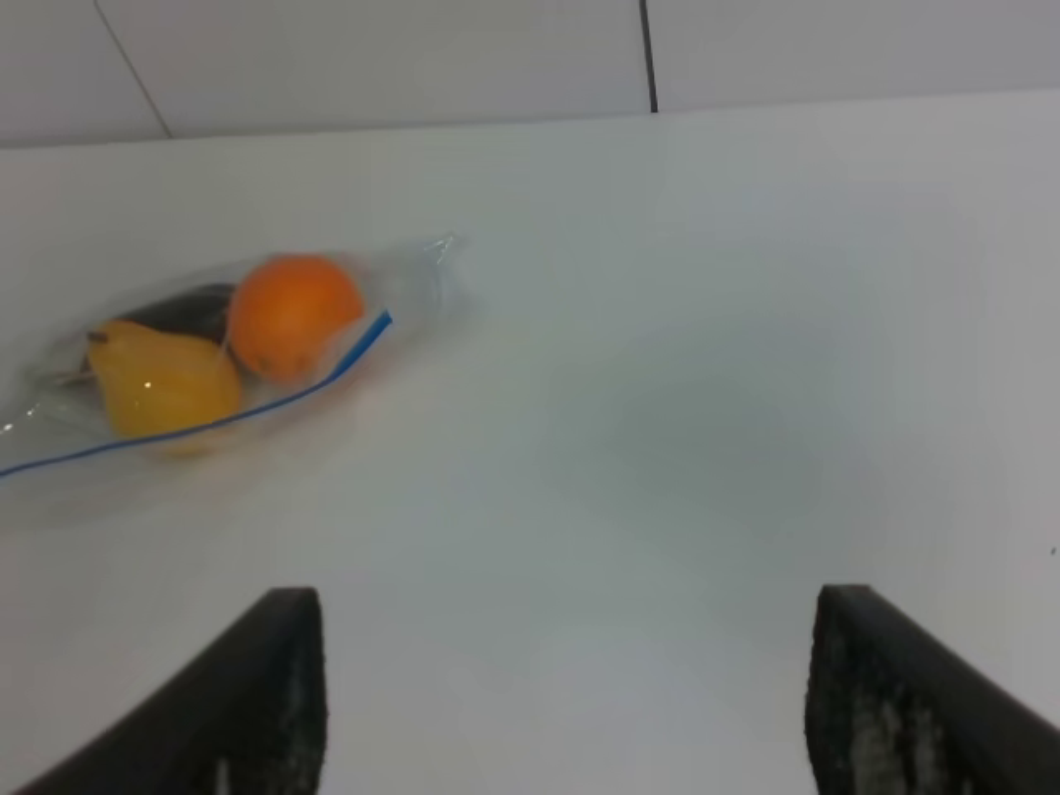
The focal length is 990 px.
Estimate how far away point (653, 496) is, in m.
0.517
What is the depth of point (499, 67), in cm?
69.8
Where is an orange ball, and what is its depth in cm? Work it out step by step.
Pixel: (292, 305)
Edge pixels: (246, 363), (333, 261)
Span in the image = √((333 - 246)² + (363 - 261)²) = 134 px
Actual span ≈ 7.6 cm
Distance = focal length × actual span / span in the image = 990 × 7.6 / 134 = 56.1 cm
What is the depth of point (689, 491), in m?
0.515
